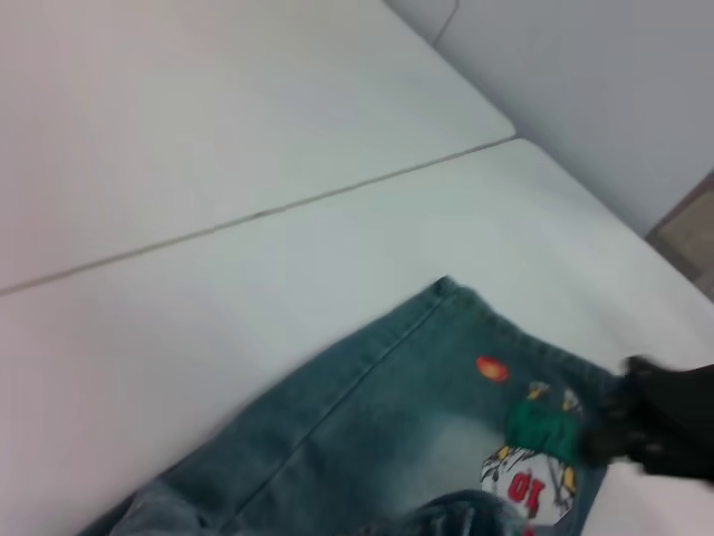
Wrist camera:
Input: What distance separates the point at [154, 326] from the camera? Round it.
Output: around 43 cm
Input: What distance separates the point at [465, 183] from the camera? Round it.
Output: around 73 cm
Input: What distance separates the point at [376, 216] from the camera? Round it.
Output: around 62 cm
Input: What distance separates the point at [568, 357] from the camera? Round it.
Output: around 58 cm
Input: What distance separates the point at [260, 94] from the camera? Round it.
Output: around 67 cm
